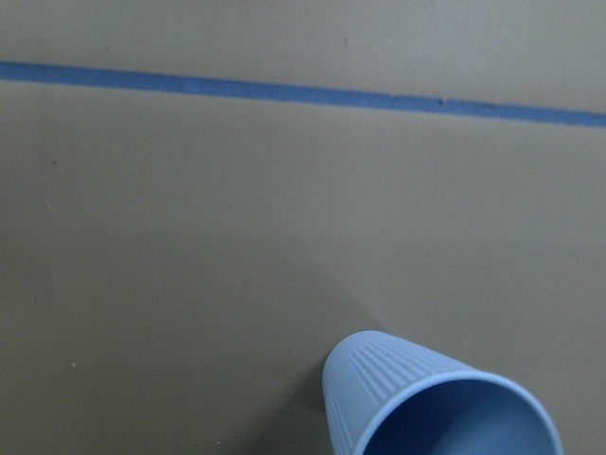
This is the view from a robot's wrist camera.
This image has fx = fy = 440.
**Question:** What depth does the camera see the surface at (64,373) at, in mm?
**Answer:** 236

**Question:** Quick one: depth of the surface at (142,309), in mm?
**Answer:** 242

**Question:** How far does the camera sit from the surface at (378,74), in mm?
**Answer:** 262

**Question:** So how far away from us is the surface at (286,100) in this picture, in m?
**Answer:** 0.253

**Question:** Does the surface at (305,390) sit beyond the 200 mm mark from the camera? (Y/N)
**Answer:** Y

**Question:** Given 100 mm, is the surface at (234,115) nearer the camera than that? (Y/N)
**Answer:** N

